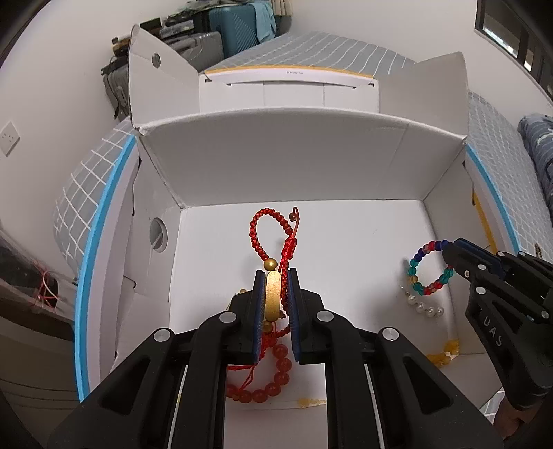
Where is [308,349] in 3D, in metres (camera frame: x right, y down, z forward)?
(0.012, 0.042, 0.063)

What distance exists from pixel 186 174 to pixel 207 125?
6.2 cm

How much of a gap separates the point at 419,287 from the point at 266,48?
953 millimetres

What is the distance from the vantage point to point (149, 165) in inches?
6.36

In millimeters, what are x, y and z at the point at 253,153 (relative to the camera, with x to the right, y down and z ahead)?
(-18, -64, 176)

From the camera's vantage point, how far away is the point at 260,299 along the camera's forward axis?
89mm

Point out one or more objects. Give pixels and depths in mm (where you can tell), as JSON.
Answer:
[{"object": "white box", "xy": [277, 162], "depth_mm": 189}, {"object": "pearls", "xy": [423, 307], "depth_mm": 179}, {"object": "red cord bracelet", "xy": [273, 235]}]

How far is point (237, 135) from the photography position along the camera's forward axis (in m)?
0.16

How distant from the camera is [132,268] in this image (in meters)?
0.13

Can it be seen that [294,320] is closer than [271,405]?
Yes

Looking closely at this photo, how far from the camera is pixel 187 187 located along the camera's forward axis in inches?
8.14

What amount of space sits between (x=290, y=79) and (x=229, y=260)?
32.0cm

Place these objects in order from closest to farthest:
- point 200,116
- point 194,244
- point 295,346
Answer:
point 295,346, point 200,116, point 194,244

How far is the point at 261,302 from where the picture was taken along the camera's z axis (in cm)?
8.8

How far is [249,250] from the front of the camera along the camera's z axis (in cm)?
21.5

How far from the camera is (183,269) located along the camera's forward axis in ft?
0.67

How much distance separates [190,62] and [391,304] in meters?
0.87

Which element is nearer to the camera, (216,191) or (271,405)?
(271,405)
